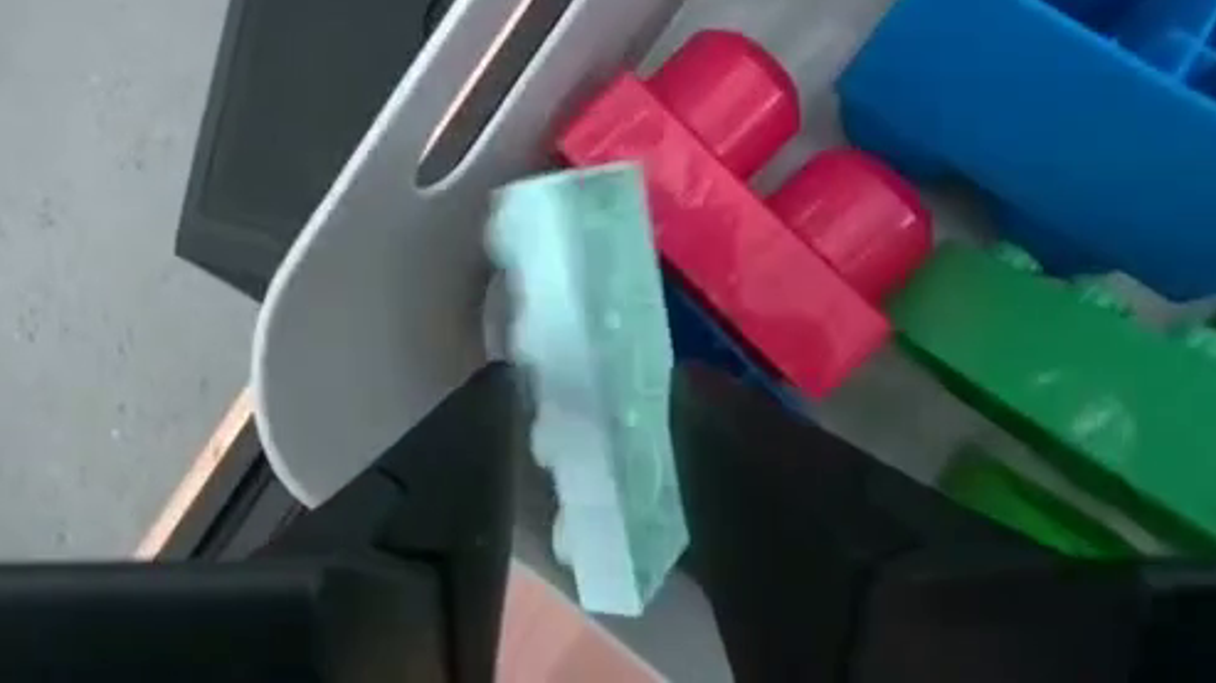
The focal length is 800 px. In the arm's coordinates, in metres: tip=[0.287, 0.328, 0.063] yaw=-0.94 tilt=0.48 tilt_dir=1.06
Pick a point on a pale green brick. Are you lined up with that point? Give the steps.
Pale green brick: at (593, 376)
Where the gripper would land: (587, 385)
Offset right in the picture ≈ 0.001 m
Offset up in the picture ≈ 0.001 m
Picture right, in the arm's axes = (cos(yaw), sin(yaw)) = (cos(-0.94), sin(-0.94)) = (0.590, -0.808)
Picture up, in the arm's axes = (-sin(yaw), cos(yaw)) = (0.808, 0.590)
Move = offset right × picture right + offset up × picture up = 0.001 × (0.590, -0.808) + 0.001 × (0.808, 0.590) = (0.001, 0.000) m
Goal = tip + move = (0.287, 0.328) + (0.001, 0.000) = (0.288, 0.328) m
Distance to move = √(0.001² + 0.000²) = 0.001 m
Lined up (within 0.02 m)? 0.001 < 0.02, so yes
